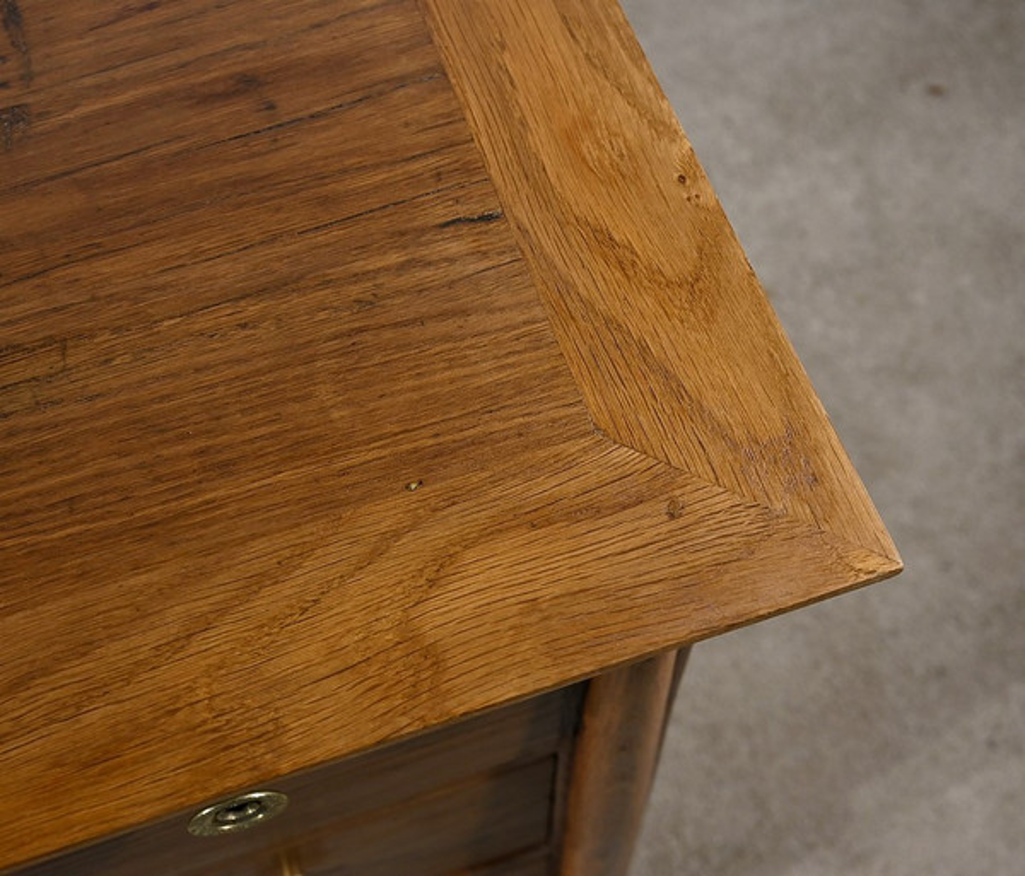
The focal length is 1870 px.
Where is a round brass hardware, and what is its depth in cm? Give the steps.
Pixel: (236, 813)
Endpoints: (188, 829), (287, 798)
Apparent size = sqrt((287 - 188)^2 + (829 - 798)^2) = 104 px
Physical size: about 3.1 cm
Depth = focal length * physical size / apparent size = 1870 * 3.1 / 104 = 55.7 cm
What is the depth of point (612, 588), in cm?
52.3
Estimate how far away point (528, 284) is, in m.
0.573
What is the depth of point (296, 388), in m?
0.554
